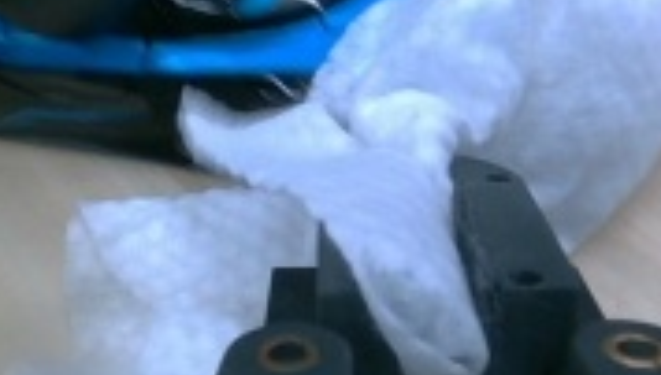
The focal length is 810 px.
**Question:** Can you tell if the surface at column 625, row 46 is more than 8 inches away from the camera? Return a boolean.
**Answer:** false

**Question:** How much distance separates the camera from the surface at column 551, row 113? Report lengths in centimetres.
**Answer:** It's about 9.5 centimetres away.

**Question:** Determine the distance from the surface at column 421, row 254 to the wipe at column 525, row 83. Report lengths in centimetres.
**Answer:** My estimate is 2.9 centimetres.

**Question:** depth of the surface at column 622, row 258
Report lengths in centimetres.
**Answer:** Roughly 11.7 centimetres.

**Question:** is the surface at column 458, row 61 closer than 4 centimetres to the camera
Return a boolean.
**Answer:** false

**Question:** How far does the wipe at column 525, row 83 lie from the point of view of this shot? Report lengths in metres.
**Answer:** I'd say 0.093 metres.

